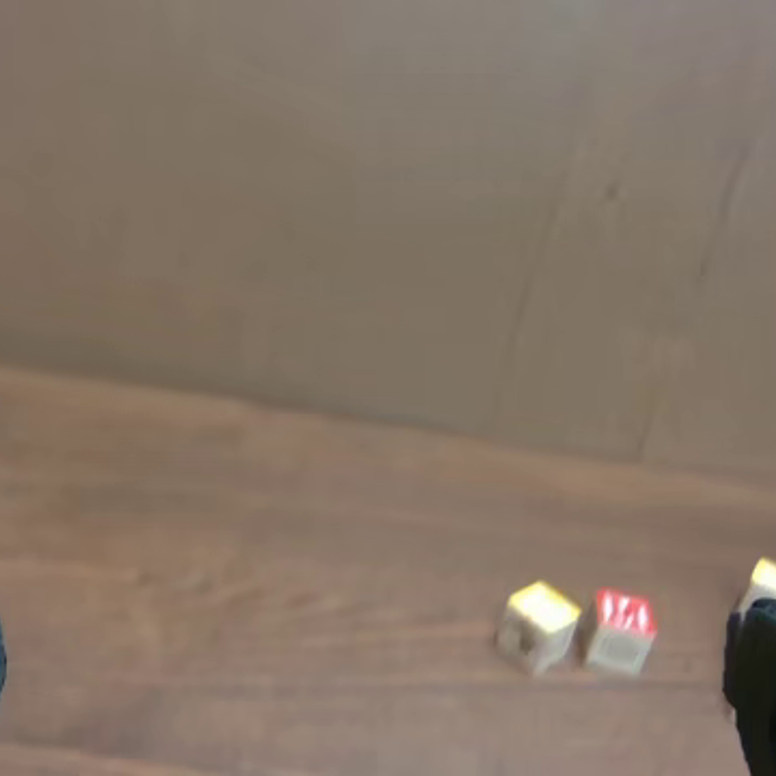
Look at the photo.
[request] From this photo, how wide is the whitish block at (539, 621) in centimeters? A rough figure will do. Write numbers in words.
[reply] four centimetres
